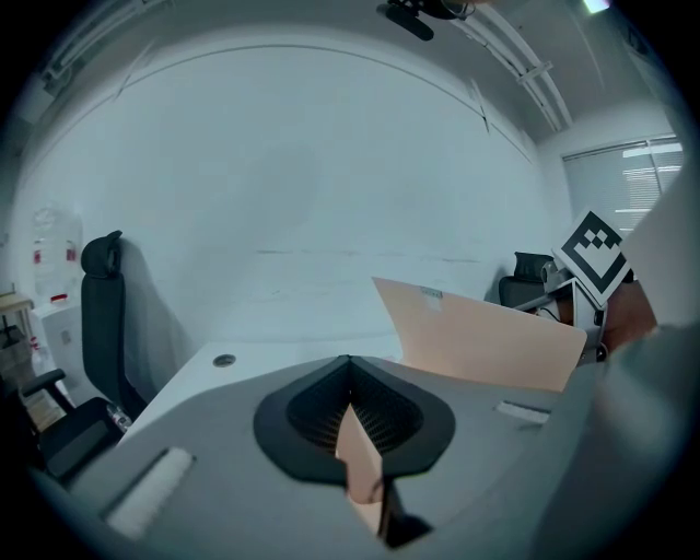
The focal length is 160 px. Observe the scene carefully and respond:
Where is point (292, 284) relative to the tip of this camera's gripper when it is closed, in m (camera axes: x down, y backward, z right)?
(-0.022, -0.423, -0.198)

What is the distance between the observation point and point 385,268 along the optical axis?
61.1 cm

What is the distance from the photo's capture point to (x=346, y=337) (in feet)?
1.935

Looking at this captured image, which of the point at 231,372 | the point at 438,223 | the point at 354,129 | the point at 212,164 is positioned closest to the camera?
the point at 231,372

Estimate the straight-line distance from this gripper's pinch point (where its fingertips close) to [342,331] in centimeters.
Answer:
50.2

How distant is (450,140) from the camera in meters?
0.653

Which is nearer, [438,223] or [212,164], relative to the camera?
[212,164]

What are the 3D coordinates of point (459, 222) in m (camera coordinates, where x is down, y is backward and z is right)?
(-0.257, -0.695, 0.535)

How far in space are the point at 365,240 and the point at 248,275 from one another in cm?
41.9

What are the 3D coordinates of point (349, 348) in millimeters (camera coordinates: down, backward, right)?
(245, -526, -1)

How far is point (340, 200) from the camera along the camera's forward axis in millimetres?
548

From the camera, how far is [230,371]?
0.344 metres

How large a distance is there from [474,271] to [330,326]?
0.764 metres

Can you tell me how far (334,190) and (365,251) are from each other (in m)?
0.241

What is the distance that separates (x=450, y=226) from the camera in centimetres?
67.9

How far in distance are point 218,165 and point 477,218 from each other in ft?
3.889

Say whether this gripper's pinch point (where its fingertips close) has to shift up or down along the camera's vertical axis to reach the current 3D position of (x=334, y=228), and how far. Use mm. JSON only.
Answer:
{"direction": "up", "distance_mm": 217}

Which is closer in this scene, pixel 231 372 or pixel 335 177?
pixel 231 372

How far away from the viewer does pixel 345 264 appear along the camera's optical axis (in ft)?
1.877

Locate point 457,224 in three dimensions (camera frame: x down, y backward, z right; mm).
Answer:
(-244, -692, 519)

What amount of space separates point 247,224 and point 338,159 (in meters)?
0.394

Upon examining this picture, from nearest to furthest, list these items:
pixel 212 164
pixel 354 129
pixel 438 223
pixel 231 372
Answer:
pixel 231 372 < pixel 212 164 < pixel 354 129 < pixel 438 223

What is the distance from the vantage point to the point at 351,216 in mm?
563

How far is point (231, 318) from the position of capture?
485 millimetres

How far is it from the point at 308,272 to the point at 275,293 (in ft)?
0.439

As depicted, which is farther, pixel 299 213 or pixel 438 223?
pixel 438 223

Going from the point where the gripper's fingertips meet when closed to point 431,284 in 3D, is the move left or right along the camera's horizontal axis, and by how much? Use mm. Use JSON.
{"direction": "right", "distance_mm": 347}
